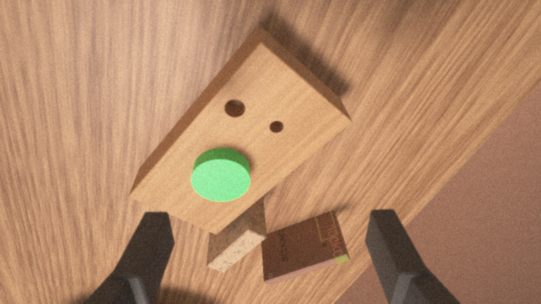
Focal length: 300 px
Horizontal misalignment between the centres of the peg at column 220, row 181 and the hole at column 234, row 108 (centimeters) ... 4.1 cm
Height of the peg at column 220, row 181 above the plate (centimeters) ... 1.0 cm
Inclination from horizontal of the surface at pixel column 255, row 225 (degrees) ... 90°
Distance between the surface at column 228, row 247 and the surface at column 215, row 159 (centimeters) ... 7.6 cm
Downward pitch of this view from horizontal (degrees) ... 51°
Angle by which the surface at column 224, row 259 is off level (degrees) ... 1°
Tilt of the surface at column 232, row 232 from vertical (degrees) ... 0°
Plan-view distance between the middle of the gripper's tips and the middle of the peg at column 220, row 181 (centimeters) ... 4.1 cm
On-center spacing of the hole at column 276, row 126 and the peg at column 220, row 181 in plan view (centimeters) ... 4.2 cm
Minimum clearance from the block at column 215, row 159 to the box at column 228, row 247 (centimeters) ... 0.5 cm
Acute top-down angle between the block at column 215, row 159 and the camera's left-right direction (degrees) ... 48°
